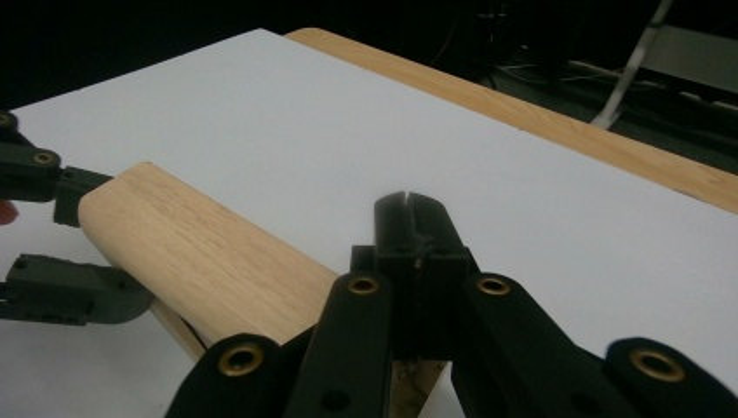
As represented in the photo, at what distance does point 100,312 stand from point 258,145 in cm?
23.9

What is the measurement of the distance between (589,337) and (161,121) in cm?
39.9

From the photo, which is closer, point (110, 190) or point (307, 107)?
point (110, 190)

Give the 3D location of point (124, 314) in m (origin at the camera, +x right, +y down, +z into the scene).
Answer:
(-0.084, 0.036, 0.129)

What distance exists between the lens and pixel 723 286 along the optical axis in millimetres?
246

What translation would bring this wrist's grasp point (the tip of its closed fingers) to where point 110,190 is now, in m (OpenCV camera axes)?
(-0.094, -0.012, 0.011)

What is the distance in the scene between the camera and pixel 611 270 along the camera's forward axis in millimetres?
253

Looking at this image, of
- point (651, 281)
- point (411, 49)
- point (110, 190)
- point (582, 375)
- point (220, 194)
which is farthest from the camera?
point (411, 49)

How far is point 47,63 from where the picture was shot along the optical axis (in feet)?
2.608

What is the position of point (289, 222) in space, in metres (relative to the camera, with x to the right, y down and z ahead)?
(-0.058, 0.010, 0.278)

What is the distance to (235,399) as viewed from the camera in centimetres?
4.8

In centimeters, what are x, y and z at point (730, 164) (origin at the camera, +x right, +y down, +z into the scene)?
(131.4, -16.0, 136.7)

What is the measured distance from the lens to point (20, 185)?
13.9 centimetres

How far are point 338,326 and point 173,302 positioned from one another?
0.071 m

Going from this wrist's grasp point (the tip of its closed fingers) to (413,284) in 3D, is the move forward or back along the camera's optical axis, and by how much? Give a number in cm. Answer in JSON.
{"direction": "back", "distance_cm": 3.6}

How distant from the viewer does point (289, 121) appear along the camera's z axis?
1.234ft

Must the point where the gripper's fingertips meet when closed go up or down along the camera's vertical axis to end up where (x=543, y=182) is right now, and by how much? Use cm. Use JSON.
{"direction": "up", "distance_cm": 2.9}

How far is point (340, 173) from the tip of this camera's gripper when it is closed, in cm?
21.3

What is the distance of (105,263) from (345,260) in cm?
15.7

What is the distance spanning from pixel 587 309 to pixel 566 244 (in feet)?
0.171

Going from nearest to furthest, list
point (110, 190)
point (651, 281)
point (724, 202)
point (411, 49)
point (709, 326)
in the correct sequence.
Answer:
point (110, 190) → point (709, 326) → point (651, 281) → point (724, 202) → point (411, 49)

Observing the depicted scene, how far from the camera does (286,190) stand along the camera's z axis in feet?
0.993

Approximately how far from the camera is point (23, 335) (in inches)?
8.33

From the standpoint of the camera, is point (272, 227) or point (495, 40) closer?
point (272, 227)

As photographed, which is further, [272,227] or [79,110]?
[79,110]

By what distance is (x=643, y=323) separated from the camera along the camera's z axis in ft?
0.740

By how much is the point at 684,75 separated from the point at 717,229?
1430 mm
